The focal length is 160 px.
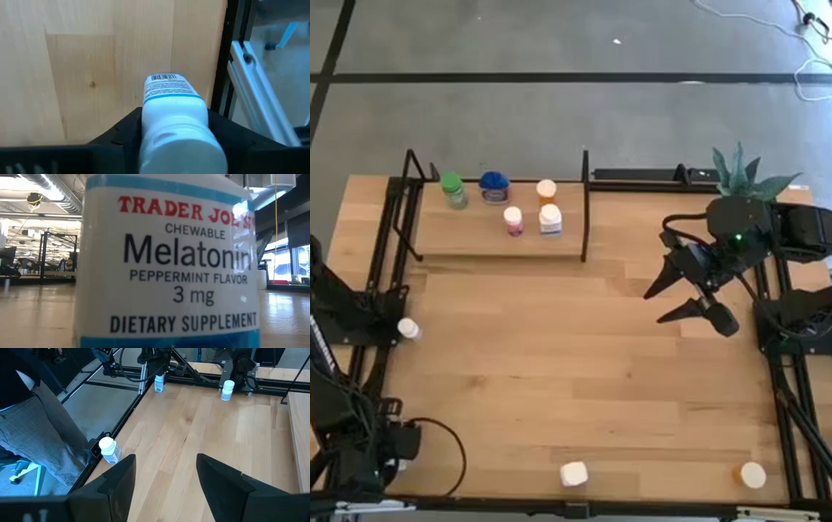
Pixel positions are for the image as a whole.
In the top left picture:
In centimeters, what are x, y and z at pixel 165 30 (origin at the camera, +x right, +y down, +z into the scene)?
(0.8, -4.8, 13.2)

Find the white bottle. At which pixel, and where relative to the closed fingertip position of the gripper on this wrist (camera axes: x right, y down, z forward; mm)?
(172, 116), offset (-3, -6, -35)

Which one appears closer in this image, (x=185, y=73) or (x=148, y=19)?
(x=148, y=19)

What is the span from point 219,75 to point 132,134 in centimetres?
13.0

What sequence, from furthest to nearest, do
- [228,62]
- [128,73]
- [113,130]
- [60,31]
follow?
1. [228,62]
2. [128,73]
3. [60,31]
4. [113,130]

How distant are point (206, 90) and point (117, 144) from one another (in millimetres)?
129

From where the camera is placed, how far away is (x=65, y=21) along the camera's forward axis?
0.355 ft

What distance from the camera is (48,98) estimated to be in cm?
12.3

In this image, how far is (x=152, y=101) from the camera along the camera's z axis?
8.0 centimetres

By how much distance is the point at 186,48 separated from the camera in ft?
0.47

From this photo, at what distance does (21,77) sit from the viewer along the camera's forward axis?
0.11 metres

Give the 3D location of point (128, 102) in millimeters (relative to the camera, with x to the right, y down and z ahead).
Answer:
(-25, 13, 145)

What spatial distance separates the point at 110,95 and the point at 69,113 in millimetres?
37

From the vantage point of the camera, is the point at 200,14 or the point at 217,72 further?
the point at 217,72

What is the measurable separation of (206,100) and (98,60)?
0.385ft

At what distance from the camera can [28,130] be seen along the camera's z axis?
12.7 centimetres

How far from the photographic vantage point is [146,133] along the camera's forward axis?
2.92 inches

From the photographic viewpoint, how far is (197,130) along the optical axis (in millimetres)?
63
